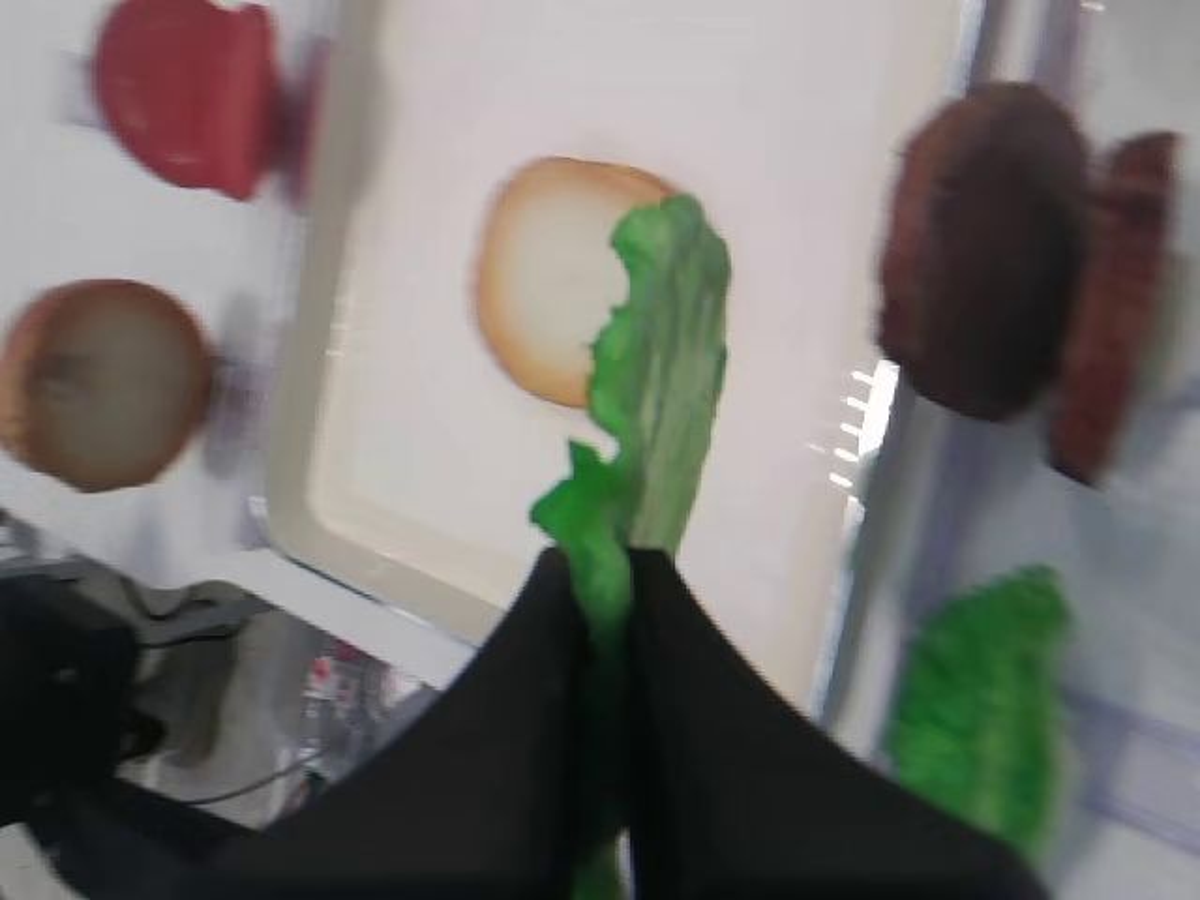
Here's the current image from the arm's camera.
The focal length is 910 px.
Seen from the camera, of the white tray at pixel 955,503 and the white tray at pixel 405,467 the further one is the white tray at pixel 405,467.
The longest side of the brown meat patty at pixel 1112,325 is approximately 84 millimetres.
